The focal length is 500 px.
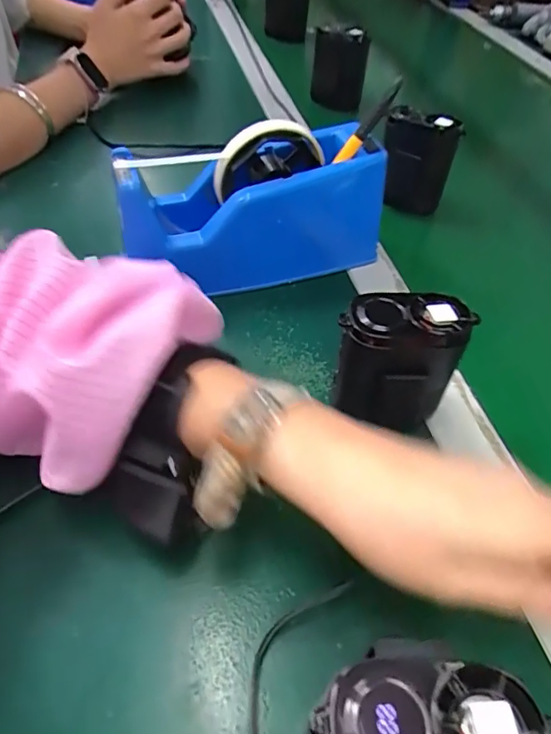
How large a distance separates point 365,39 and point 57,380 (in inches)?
25.49

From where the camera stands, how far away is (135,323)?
22.9cm

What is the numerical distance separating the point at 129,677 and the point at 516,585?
171 millimetres

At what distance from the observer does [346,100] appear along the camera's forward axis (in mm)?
722

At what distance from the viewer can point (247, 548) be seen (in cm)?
25.9

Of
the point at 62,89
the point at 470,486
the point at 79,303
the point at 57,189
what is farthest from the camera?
the point at 62,89

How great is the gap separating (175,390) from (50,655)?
13.3 centimetres

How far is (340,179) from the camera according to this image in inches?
14.50

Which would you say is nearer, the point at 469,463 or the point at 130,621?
the point at 469,463

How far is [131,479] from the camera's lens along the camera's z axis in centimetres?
24.3

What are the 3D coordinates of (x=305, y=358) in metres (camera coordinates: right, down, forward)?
(0.022, -0.006, 0.360)

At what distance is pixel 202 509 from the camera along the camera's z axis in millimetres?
219

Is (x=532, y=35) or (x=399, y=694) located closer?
(x=399, y=694)

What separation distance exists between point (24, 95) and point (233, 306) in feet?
0.981

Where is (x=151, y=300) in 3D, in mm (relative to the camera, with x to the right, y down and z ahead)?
(-60, -32, 244)

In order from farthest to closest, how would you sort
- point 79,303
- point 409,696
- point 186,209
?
point 186,209, point 79,303, point 409,696

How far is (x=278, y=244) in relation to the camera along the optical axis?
0.380 m

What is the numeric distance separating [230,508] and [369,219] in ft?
0.925

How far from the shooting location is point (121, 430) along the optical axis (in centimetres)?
22.5

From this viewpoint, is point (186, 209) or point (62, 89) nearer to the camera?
point (186, 209)

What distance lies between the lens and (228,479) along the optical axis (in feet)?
0.700

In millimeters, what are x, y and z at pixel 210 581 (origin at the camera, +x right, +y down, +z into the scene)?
(-33, 107, 251)

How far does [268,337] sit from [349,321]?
0.105 meters
